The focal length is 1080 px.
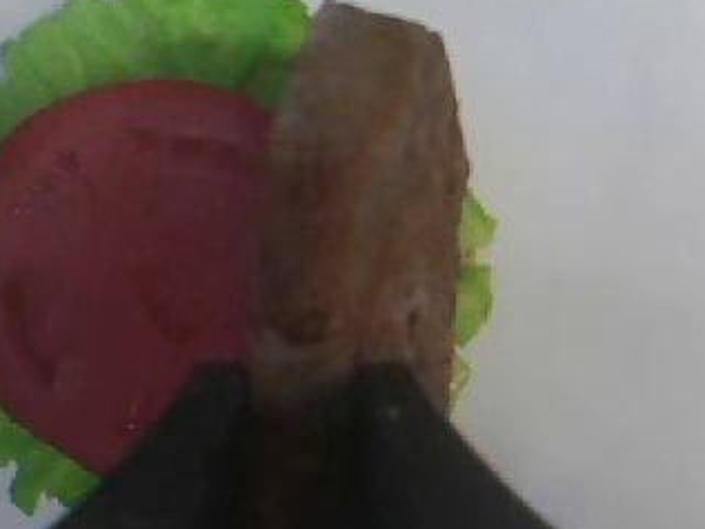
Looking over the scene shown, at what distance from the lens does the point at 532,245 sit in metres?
0.228

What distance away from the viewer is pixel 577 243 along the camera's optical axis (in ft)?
0.745

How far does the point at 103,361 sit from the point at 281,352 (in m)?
0.116

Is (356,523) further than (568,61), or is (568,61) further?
(568,61)

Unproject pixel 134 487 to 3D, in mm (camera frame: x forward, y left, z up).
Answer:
(89, 18, -18)

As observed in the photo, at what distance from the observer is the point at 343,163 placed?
11.7 cm

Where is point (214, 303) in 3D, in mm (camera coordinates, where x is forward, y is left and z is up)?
(216, 28, -8)

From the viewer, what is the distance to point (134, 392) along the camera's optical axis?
0.725 feet

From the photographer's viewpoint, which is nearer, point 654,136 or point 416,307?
point 416,307

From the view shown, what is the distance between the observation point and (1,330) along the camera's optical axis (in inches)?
8.75

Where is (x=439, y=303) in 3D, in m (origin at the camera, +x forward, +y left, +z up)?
(0.151, -0.012, -0.005)

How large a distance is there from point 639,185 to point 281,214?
0.127m

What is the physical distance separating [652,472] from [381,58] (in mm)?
140

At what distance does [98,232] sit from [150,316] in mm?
20

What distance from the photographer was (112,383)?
221mm

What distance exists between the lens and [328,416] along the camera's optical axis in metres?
0.115

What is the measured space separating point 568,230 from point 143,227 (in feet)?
0.286

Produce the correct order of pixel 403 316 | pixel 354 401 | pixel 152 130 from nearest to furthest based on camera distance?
pixel 354 401, pixel 403 316, pixel 152 130

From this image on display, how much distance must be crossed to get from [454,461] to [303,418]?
0.080 feet

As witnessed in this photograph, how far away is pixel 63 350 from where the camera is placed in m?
0.221

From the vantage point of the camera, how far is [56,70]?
0.725ft

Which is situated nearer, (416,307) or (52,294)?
(416,307)

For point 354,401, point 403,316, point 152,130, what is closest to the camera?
point 354,401
